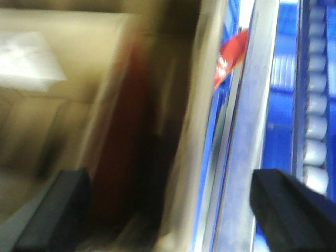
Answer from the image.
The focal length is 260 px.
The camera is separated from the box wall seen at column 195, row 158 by 144 mm.
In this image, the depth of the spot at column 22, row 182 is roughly 331 mm.
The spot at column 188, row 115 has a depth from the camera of 162 mm.
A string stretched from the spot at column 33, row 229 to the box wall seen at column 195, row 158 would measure 87 mm.
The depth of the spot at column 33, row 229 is 79 mm.
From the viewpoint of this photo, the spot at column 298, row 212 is 86 mm away.
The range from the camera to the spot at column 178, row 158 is 153 mm.
